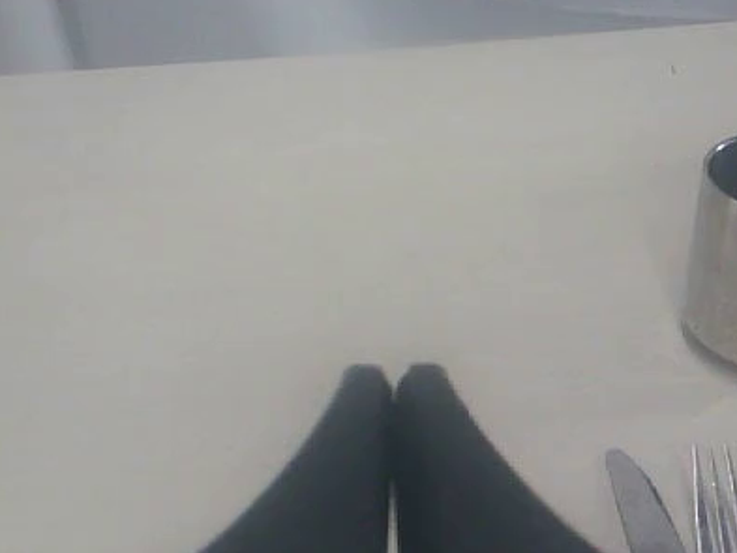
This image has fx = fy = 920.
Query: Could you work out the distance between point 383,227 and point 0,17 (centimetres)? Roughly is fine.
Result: My estimate is 44 centimetres.
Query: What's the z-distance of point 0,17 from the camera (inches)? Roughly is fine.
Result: Depth: 29 inches.
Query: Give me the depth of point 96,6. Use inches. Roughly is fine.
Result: The depth is 30 inches.
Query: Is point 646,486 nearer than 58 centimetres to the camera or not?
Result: yes
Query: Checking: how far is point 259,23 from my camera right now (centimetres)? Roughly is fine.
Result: I'd say 77 centimetres.
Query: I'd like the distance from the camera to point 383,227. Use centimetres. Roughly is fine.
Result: It's roughly 49 centimetres from the lens.
